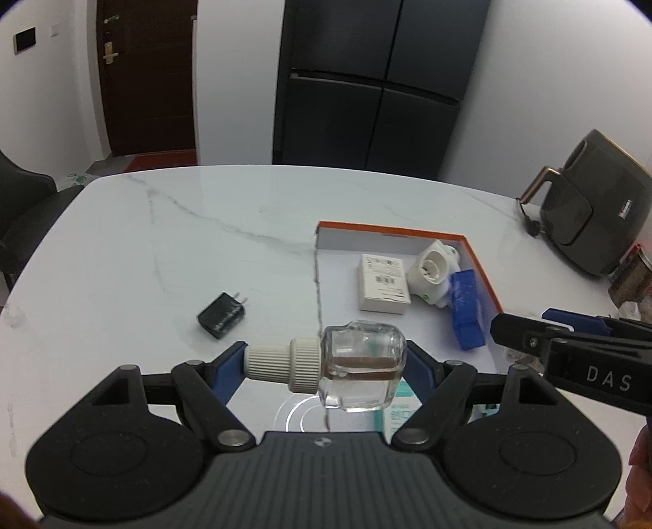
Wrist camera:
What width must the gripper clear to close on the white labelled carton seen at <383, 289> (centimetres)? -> Just about 6.1 centimetres.
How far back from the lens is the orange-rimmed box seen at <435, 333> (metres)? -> 0.354 metres, roughly.
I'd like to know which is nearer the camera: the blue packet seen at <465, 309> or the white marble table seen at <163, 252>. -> It looks like the blue packet is nearer.
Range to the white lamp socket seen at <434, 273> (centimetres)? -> Looks like 37.1 centimetres.
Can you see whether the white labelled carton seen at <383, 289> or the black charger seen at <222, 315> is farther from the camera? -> The white labelled carton, by depth.
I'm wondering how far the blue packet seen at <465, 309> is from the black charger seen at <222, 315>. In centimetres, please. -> About 26.6 centimetres apart.
